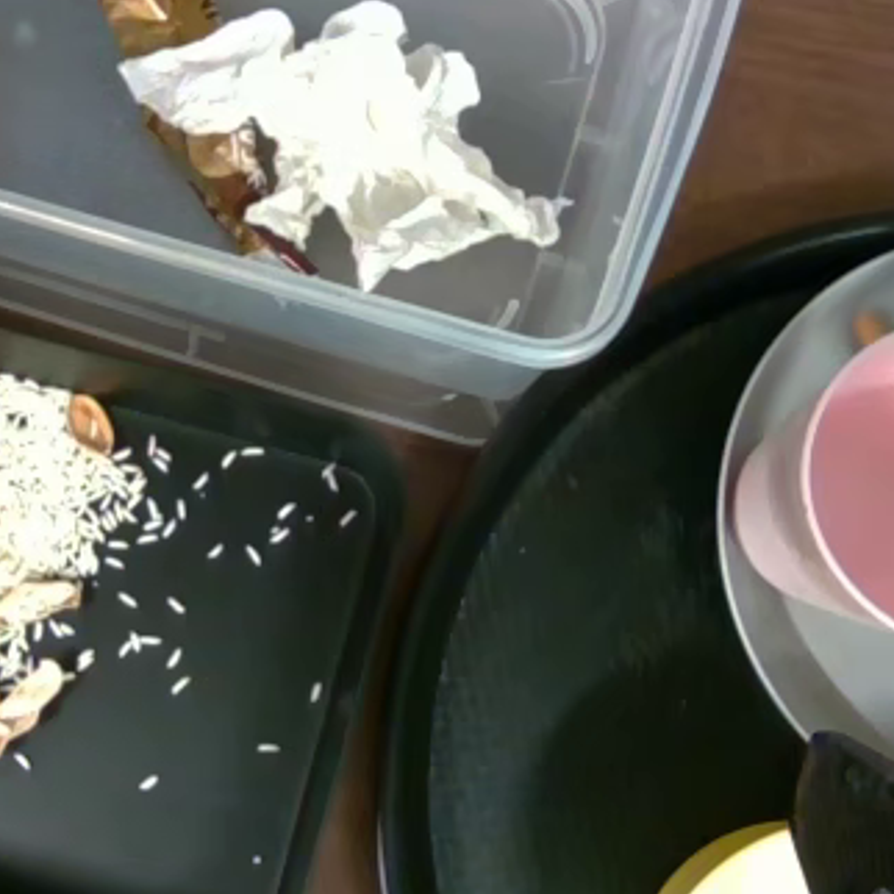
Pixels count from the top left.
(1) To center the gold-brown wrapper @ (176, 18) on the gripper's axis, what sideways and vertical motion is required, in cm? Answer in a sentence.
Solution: Shift 6.4cm to the left and 7.6cm up.
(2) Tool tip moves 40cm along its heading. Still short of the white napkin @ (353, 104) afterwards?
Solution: No.
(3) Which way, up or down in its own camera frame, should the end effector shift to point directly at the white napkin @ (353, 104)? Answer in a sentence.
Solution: The answer is up.
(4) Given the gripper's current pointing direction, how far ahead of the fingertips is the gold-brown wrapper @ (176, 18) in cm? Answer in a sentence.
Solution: The gold-brown wrapper @ (176, 18) is 26.6cm ahead.
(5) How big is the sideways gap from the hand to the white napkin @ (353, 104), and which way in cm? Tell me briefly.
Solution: About 0.3cm to the left.
